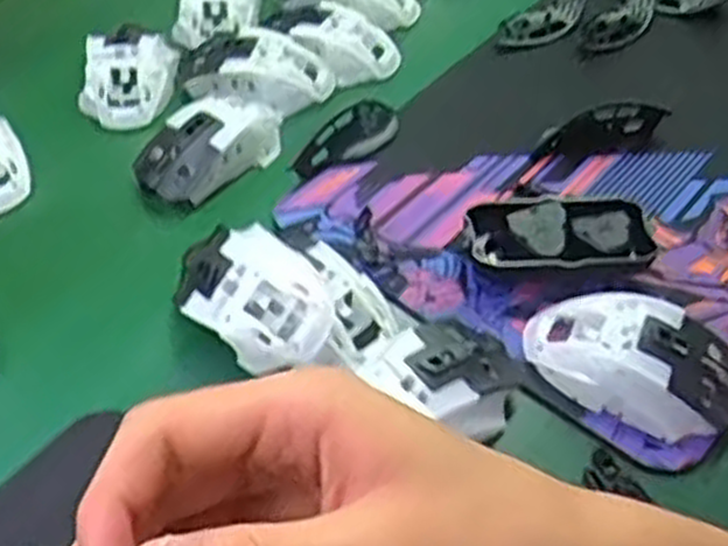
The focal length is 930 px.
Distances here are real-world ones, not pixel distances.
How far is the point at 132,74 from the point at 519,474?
51.9 centimetres

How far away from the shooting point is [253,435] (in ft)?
0.801

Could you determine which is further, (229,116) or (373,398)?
(229,116)

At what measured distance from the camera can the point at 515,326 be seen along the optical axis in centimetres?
55.2

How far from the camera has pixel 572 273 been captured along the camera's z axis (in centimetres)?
55.5

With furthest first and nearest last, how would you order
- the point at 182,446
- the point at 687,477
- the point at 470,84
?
the point at 470,84, the point at 687,477, the point at 182,446

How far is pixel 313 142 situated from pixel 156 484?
16.52 inches

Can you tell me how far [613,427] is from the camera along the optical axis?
0.508 metres

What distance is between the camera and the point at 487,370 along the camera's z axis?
509 mm

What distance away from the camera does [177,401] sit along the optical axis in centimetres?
24.4

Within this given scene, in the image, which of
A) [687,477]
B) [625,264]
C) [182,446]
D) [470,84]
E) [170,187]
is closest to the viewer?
[182,446]

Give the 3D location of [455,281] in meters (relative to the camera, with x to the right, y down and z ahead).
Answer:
(0.055, 0.005, 0.569)

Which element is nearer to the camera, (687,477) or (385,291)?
(687,477)

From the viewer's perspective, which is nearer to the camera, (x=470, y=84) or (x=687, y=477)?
(x=687, y=477)

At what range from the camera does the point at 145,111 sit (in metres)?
0.682

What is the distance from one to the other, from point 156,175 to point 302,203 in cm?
9.9

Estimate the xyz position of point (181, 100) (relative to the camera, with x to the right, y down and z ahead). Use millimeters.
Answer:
(-140, -132, 710)

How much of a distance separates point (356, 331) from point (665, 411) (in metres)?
0.172

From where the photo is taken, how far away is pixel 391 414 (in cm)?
24.8

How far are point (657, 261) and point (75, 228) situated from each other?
1.262 ft

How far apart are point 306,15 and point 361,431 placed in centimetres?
53.3

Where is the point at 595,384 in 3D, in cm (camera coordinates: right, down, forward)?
(12.4, 6.0, 50.7)

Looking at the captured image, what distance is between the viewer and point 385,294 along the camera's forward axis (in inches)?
21.93
